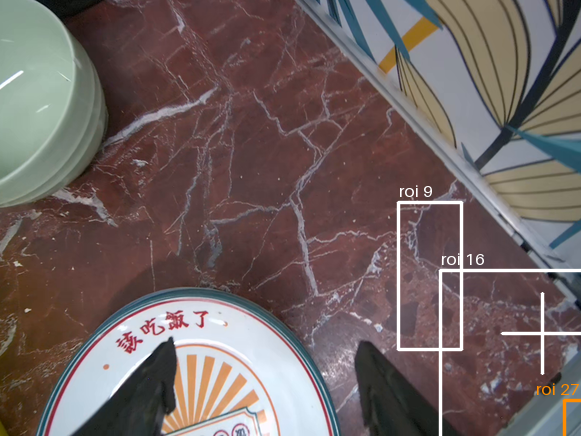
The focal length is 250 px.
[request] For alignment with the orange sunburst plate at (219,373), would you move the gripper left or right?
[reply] left
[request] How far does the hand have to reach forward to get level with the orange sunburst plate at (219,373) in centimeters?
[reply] 5.2 centimeters
